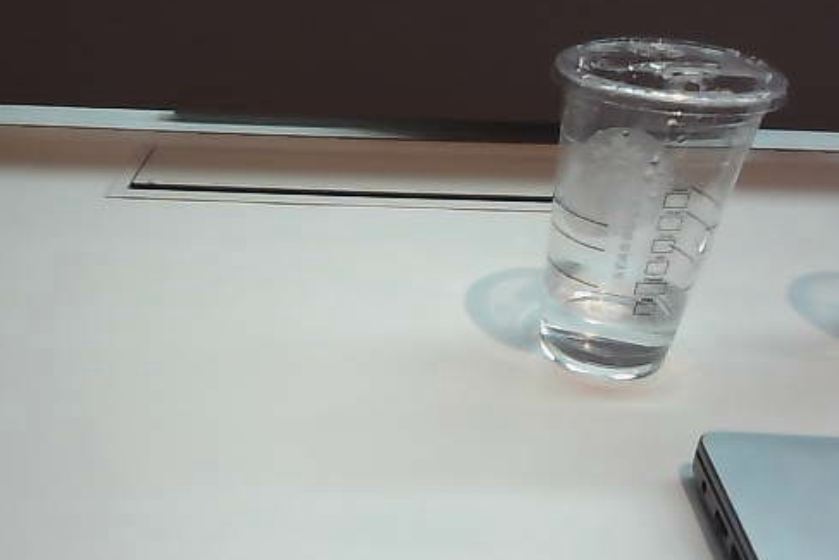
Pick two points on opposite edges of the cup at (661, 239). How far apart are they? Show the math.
True size ≈ 15.4 cm
Edges: (655, 370), (672, 41)
Apparent size = sqrt((672 - 655)^2 + (370 - 41)^2) = 329 px
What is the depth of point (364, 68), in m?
0.654
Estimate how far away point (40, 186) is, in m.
0.593
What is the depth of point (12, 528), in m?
0.304
